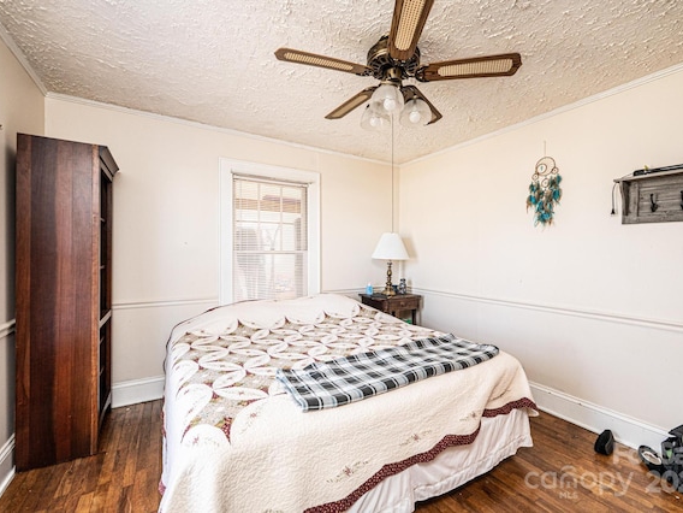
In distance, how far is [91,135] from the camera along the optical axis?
8.66 feet

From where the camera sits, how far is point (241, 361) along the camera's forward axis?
6.19 feet

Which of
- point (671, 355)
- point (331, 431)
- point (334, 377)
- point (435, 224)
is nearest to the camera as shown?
point (331, 431)

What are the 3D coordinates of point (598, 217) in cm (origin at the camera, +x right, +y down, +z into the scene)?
(191, -29, 232)

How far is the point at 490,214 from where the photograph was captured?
309 cm

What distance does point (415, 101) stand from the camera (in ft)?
5.95

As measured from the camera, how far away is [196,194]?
3.01 metres

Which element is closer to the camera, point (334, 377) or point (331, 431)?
point (331, 431)

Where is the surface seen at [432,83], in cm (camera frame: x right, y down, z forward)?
(63, -118, 219)

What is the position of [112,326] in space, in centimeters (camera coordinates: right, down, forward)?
(-187, 58, 271)

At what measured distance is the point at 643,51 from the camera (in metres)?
1.81

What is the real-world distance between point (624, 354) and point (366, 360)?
73.6 inches

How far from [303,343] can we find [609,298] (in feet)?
7.28

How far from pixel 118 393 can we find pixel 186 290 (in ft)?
3.16

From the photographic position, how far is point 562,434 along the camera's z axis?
229 cm

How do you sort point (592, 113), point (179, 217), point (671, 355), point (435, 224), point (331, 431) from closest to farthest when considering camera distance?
1. point (331, 431)
2. point (671, 355)
3. point (592, 113)
4. point (179, 217)
5. point (435, 224)

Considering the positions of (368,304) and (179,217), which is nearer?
(179,217)

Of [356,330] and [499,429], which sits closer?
[499,429]

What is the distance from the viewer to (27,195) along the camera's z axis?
1.93 meters

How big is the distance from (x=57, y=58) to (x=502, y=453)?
3593 mm

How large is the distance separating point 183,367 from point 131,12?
6.00ft

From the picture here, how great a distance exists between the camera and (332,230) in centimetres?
372

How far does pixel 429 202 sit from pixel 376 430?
115 inches
